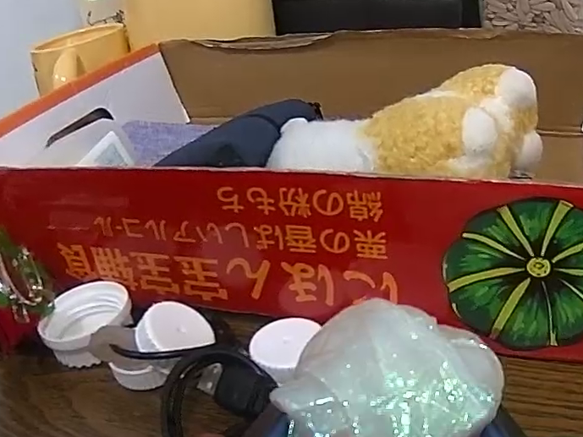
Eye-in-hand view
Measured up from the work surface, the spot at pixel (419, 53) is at 6 centimeters.
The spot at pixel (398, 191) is 7 centimeters above the work surface.
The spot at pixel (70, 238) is 4 centimeters above the work surface.
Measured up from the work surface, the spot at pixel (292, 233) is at 5 centimeters.
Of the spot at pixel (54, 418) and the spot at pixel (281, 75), the spot at pixel (54, 418) is lower.
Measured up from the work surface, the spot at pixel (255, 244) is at 4 centimeters.
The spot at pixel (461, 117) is 7 centimeters above the work surface.
